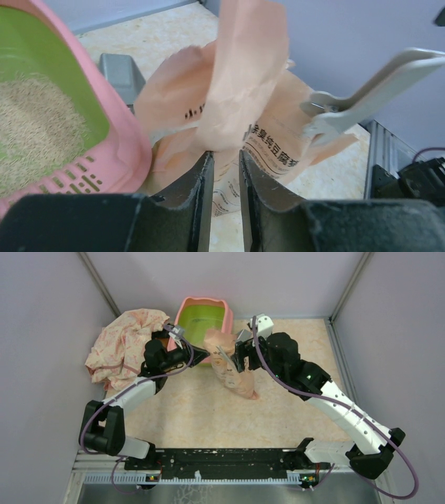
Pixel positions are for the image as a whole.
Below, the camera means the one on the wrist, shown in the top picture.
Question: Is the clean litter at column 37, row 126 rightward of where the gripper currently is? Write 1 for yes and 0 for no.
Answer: 0

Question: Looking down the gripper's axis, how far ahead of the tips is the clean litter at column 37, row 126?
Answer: ~12.6 centimeters

